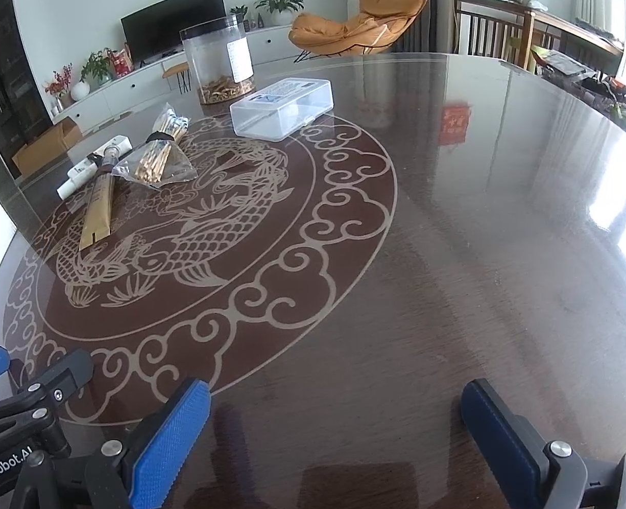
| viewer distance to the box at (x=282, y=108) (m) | 0.245 |
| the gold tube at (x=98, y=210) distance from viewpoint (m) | 0.223 |
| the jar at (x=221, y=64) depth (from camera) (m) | 0.353 |
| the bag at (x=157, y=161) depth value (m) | 0.234 |
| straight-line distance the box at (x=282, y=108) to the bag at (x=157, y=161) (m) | 0.113 |
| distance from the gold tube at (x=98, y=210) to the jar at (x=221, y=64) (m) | 0.256 |
